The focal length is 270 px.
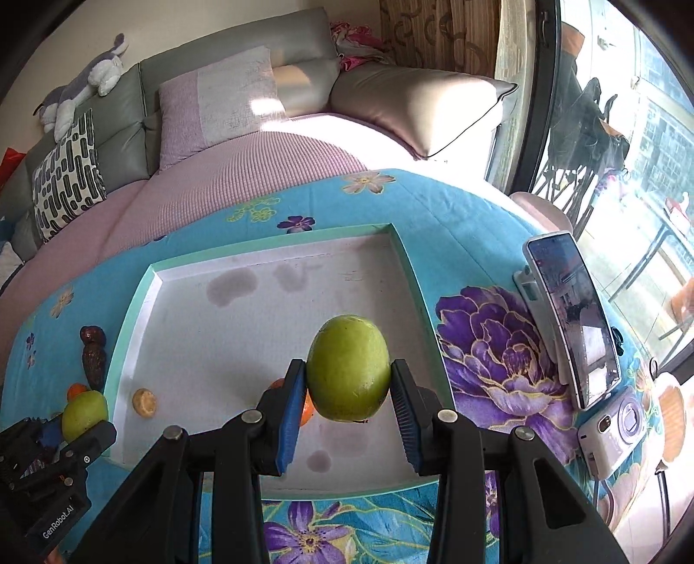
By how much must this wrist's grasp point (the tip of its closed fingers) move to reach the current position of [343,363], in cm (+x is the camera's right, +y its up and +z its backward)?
(-0.2, 1.1, 2.5)

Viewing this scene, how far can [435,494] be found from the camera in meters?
0.137

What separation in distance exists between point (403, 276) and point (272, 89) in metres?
0.733

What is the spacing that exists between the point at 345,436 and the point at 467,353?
11.7 centimetres

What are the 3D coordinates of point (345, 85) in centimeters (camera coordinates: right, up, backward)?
(0.0, 70.9, -67.6)

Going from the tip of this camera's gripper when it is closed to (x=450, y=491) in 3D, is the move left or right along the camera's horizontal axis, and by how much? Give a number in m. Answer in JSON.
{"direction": "right", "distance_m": 0.023}

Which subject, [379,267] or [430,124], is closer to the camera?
[379,267]

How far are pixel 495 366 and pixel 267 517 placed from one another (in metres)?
0.209

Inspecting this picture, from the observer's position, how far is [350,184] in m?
0.373

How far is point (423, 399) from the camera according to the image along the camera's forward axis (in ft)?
0.282

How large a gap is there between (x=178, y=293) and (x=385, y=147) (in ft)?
1.498

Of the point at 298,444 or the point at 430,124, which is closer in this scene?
the point at 298,444

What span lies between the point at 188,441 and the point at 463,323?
0.215 m

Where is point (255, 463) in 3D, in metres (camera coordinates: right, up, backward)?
(-0.026, -0.047, -0.062)

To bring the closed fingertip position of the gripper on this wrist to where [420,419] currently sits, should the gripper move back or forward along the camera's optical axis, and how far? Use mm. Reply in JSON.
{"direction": "back", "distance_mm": 53}

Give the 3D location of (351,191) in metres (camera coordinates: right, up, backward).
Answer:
(0.008, 0.152, -0.358)

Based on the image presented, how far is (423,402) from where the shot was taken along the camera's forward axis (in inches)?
3.30

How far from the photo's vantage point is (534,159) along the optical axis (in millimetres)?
676

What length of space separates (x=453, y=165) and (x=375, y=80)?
1.305 feet

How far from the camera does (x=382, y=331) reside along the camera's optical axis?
0.717 feet

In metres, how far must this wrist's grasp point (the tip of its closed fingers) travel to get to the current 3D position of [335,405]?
0.028

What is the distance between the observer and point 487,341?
20.0cm

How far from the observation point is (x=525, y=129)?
0.630m

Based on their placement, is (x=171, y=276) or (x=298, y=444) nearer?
(x=298, y=444)

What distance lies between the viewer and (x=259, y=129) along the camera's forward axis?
1.959 ft

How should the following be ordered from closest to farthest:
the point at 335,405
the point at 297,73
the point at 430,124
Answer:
the point at 335,405 → the point at 430,124 → the point at 297,73

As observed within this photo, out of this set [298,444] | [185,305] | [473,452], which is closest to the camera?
[473,452]
